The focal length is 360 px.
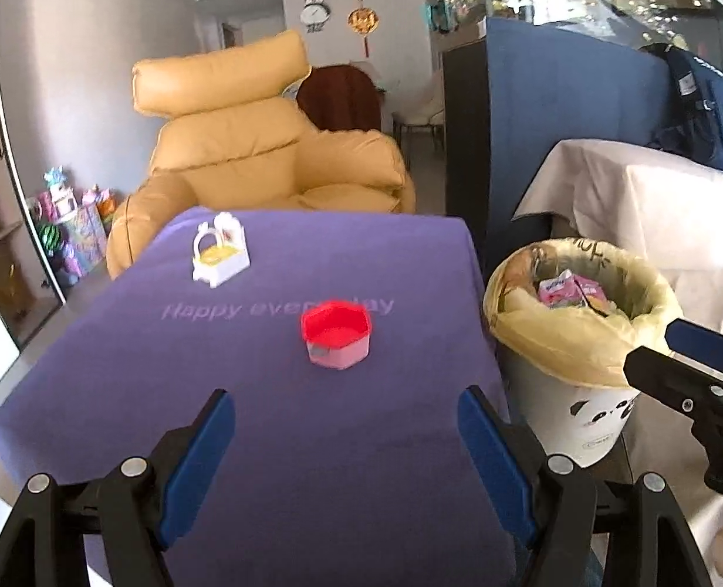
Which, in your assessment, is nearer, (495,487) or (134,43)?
(495,487)

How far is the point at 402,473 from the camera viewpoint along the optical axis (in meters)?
0.24

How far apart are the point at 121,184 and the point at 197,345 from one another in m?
2.86

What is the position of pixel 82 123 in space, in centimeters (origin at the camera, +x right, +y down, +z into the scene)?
(-200.9, -127.3, 181.8)

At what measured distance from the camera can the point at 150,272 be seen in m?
0.51

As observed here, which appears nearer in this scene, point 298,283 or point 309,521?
point 309,521

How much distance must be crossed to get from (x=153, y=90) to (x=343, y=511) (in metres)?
1.31

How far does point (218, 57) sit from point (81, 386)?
47.17 inches

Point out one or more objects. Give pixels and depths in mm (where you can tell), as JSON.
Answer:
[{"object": "purple desk", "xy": [243, 458], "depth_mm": 252}, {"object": "red hexagonal cup", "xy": [337, 335]}, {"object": "trash bin", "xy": [580, 341], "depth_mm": 312}]

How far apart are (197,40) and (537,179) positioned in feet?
15.20

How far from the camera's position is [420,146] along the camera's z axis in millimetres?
3558

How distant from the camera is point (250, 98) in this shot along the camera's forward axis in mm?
1100

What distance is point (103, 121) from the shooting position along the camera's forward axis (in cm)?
205.5

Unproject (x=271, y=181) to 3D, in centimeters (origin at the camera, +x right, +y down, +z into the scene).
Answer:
(-28.2, -35.6, 107.8)

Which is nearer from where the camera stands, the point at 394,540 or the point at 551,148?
the point at 394,540

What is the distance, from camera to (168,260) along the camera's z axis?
538 millimetres

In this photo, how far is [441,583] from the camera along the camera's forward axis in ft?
0.54

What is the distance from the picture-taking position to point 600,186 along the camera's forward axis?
0.54 m
